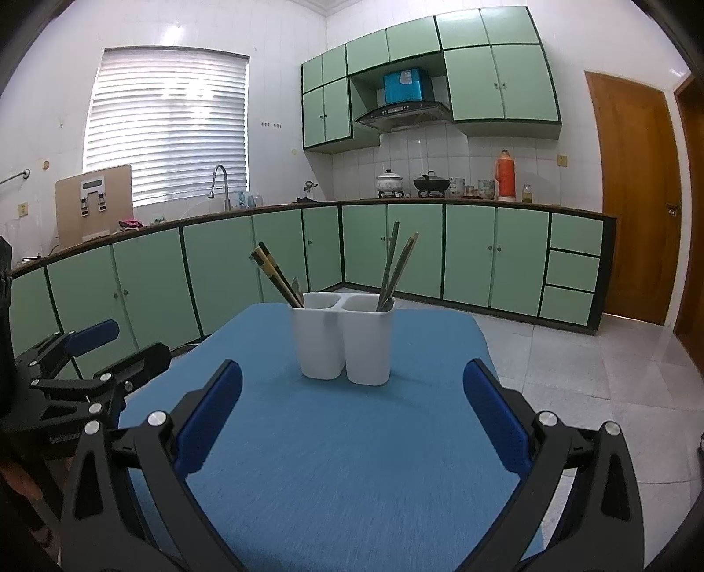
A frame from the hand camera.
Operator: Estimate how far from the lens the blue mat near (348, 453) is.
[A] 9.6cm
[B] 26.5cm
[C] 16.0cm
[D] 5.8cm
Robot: [B]
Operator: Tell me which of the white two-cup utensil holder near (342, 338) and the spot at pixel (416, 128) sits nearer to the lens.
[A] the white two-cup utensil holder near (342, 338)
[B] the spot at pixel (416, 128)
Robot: [A]
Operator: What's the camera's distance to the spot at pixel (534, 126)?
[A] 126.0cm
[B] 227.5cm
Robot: [A]
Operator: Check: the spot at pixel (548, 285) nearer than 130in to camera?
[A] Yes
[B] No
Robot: [A]
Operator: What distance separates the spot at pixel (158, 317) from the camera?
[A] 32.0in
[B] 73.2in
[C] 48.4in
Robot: [C]
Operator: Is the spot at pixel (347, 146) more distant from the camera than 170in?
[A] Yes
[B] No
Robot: [B]
